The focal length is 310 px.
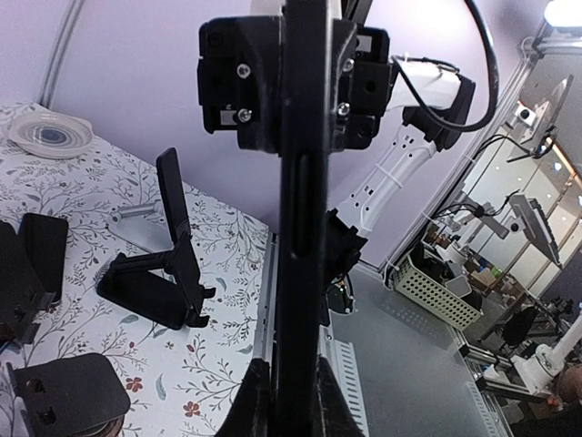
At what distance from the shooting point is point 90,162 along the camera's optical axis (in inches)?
20.27

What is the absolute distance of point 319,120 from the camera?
4.5cm

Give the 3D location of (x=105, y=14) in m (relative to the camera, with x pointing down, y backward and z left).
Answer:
(-0.473, -0.540, 0.433)

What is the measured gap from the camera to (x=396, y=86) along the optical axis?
0.292m

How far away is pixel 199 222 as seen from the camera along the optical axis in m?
0.563

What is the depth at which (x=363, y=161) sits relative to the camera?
69.1 centimetres

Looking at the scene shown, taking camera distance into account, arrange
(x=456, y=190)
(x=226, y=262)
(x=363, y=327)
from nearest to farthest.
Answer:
1. (x=226, y=262)
2. (x=363, y=327)
3. (x=456, y=190)

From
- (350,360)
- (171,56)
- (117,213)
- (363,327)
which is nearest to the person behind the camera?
(117,213)

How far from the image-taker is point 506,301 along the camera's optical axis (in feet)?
12.046

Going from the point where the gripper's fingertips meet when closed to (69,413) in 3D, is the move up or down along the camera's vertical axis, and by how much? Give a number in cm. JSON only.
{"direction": "down", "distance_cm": 10.6}

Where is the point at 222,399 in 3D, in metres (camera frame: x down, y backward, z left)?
(0.200, -0.290, 0.071)

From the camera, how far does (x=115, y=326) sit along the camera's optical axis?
0.292 m

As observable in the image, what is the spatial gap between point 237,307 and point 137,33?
62.2 cm

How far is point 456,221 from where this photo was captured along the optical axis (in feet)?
3.896

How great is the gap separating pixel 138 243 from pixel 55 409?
278 mm

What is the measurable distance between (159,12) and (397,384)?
2.879 feet

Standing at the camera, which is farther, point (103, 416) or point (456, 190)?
point (456, 190)

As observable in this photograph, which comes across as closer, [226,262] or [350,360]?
[350,360]

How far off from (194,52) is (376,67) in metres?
0.576

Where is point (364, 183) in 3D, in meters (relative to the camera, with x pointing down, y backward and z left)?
(-0.050, -0.493, -0.124)

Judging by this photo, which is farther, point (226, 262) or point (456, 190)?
point (456, 190)

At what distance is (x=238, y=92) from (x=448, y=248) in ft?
4.391

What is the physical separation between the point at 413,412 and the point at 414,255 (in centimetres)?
46.6

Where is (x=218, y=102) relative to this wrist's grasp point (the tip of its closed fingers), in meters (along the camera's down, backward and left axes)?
(-0.112, -0.063, 0.038)

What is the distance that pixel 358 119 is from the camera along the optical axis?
15.8cm

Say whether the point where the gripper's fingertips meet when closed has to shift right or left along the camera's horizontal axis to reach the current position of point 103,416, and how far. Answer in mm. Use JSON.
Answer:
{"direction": "left", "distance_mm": 150}

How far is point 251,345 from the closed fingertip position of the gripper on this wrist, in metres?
0.314
